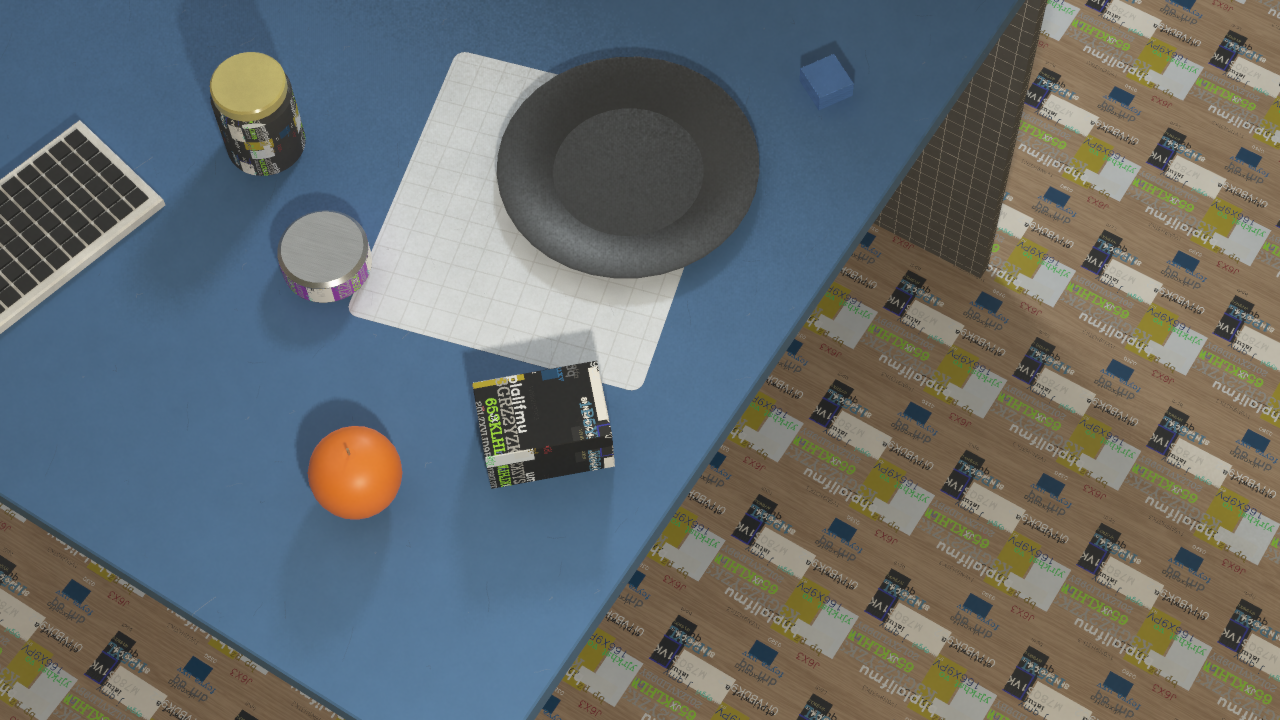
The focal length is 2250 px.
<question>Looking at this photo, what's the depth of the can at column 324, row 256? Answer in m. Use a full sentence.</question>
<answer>The distance from the camera to the can at column 324, row 256 is 2.09 meters.</answer>
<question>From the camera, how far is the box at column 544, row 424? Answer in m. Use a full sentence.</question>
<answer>In camera coordinates, the box at column 544, row 424 has a depth of 1.97 meters.</answer>
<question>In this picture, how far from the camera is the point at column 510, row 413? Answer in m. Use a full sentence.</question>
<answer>The distance from the camera to the point at column 510, row 413 is 1.98 meters.</answer>
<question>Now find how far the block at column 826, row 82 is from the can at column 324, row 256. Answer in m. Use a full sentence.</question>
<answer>The straight-line distance between the can at column 324, row 256 and the block at column 826, row 82 is 0.51 meters.</answer>
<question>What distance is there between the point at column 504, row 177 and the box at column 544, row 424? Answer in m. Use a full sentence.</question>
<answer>A straight line from the point at column 504, row 177 to the box at column 544, row 424 would be 0.30 meters long.</answer>
